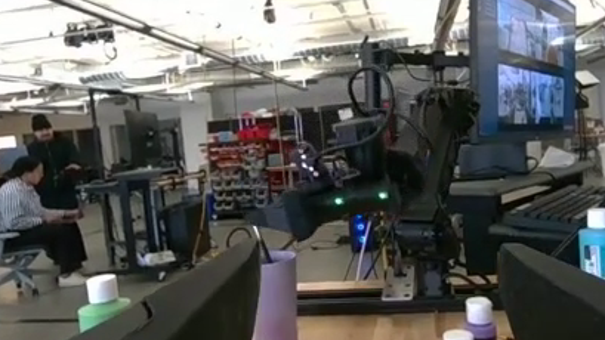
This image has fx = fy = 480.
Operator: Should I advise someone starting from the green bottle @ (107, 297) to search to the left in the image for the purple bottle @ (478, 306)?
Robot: no
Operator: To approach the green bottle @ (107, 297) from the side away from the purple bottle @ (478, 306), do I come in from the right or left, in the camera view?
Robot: left
